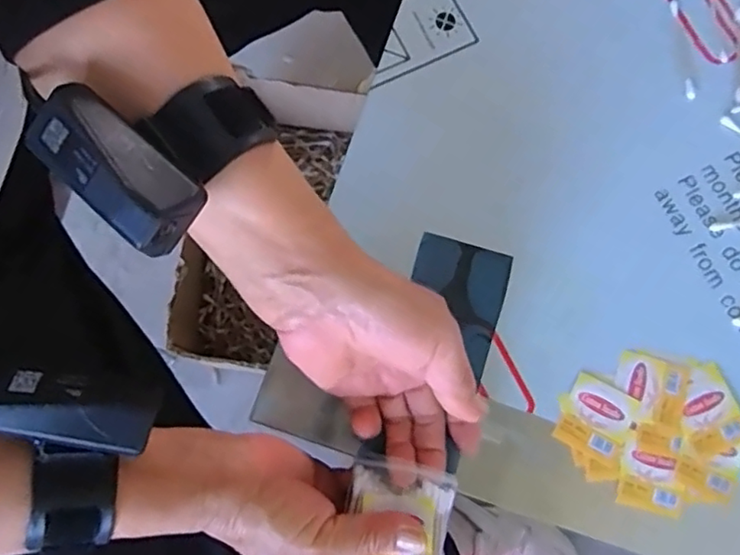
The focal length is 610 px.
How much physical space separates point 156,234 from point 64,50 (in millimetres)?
88

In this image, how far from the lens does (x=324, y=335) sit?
28.6 centimetres

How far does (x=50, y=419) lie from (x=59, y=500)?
0.041 m

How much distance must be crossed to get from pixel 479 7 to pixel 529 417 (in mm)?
279

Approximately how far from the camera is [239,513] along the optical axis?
11.79 inches

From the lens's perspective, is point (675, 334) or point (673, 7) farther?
point (673, 7)

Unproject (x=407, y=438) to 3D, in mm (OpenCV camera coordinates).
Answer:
(21, 92, 347)

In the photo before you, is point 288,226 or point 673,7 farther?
point 673,7

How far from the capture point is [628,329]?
1.244 feet

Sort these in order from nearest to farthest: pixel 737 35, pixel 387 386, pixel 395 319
pixel 395 319 → pixel 387 386 → pixel 737 35

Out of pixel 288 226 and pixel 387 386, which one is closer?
pixel 288 226

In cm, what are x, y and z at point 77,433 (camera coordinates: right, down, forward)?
(-12.8, 6.8, 26.9)

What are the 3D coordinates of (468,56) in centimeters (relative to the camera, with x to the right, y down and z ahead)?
(6.8, -15.2, 41.4)

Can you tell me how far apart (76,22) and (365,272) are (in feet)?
0.511

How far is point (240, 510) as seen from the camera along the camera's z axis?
299mm

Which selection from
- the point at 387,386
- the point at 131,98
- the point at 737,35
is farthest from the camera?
the point at 737,35

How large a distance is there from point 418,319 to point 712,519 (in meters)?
0.229

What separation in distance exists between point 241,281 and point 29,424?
107mm

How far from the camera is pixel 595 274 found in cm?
38.7

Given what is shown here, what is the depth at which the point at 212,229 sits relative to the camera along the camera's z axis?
0.276m

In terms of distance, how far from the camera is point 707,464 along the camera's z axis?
1.186 ft

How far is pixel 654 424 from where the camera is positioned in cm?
36.5

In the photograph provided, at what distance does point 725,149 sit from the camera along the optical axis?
0.402 m
